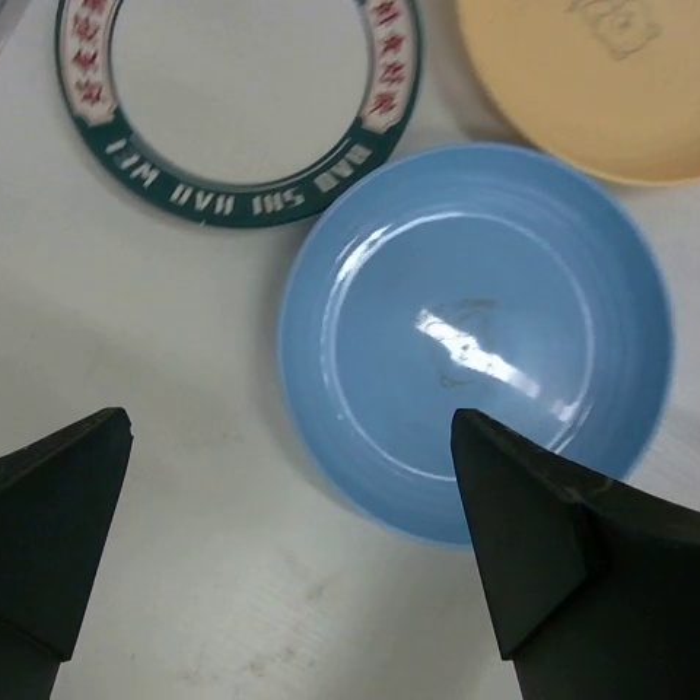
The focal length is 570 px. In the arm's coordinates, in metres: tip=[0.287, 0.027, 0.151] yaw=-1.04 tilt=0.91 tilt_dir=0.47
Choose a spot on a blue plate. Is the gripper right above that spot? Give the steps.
Blue plate: at (477, 276)
Going straight down, the gripper lands at: (290, 396)
Gap right in the picture ≈ 0.100 m
Gap up in the picture ≈ 0.061 m
Picture right, in the arm's axes = (cos(yaw), sin(yaw)) = (cos(-1.04), sin(-1.04)) = (0.506, -0.862)
Picture up, in the arm's axes = (-sin(yaw), cos(yaw)) = (0.862, 0.506)
Move = gap right × picture right + gap up × picture up = 0.100 × (0.506, -0.862) + 0.061 × (0.862, 0.506) = (0.103, -0.055) m
New position = tip + move = (0.287, 0.027) + (0.103, -0.055) = (0.390, -0.028) m
Length of the move = √(0.103² + (-0.055)²) = 0.117 m
Lined up (within 0.02 m)? 0.117 ≥ 0.02, so no
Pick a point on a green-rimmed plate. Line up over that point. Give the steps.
Green-rimmed plate: at (226, 83)
Going straight down, the gripper lands at: (290, 396)
Gap right in the picture ≈ -0.031 m
Gap up in the picture ≈ 0.157 m
Picture right, in the arm's axes = (cos(yaw), sin(yaw)) = (cos(-1.04), sin(-1.04)) = (0.506, -0.862)
Picture up, in the arm's axes = (-sin(yaw), cos(yaw)) = (0.862, 0.506)
Move = gap right × picture right + gap up × picture up = -0.031 × (0.506, -0.862) + 0.157 × (0.862, 0.506) = (0.120, 0.106) m
New position = tip + move = (0.287, 0.027) + (0.120, 0.106) = (0.407, 0.133) m
Length of the move = √(0.120² + 0.106²) = 0.160 m
Lined up before moving (within 0.02 m)? 0.160 ≥ 0.02, so no
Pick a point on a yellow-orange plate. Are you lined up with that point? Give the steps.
Yellow-orange plate: at (642, 91)
Going straight down, the gripper lands at: (290, 396)
Gap right in the picture ≈ 0.189 m
Gap up in the picture ≈ 0.159 m
Picture right, in the arm's axes = (cos(yaw), sin(yaw)) = (cos(-1.04), sin(-1.04)) = (0.506, -0.862)
Picture up, in the arm's axes = (-sin(yaw), cos(yaw)) = (0.862, 0.506)
Move = gap right × picture right + gap up × picture up = 0.189 × (0.506, -0.862) + 0.159 × (0.862, 0.506) = (0.233, -0.082) m
New position = tip + move = (0.287, 0.027) + (0.233, -0.082) = (0.520, -0.055) m
Length of the move = √(0.233² + (-0.082)²) = 0.247 m
Lined up (within 0.02 m)? 0.247 ≥ 0.02, so no
